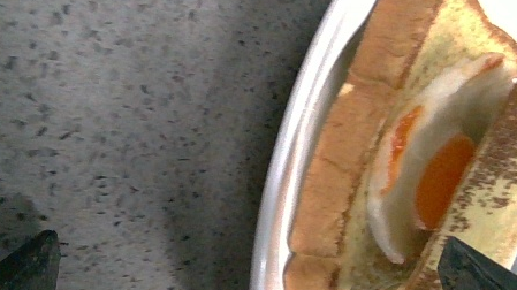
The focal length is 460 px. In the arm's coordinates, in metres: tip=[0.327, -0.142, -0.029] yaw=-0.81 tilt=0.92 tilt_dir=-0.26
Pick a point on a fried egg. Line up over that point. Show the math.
Fried egg: pixel (434, 177)
Spot straight below the gripper: (142, 223)
Error right in the picture ≈ 0.085 m
Error up in the picture ≈ 0.011 m
Picture right, in the arm's axes = (cos(yaw), sin(yaw)) = (cos(-0.81), sin(-0.81)) = (0.689, -0.724)
Picture up, in the arm's axes = (-sin(yaw), cos(yaw)) = (0.724, 0.689)
Move = error right × picture right + error up × picture up = 0.085 × (0.689, -0.724) + 0.011 × (0.724, 0.689) = (0.067, -0.054) m
Target = tip + move = (0.327, -0.142) + (0.067, -0.054) = (0.394, -0.196) m
Length of the move = √(0.067² + (-0.054)²) = 0.086 m
Lined up to begin with (within 0.02 m)? 0.086 ≥ 0.02, so no
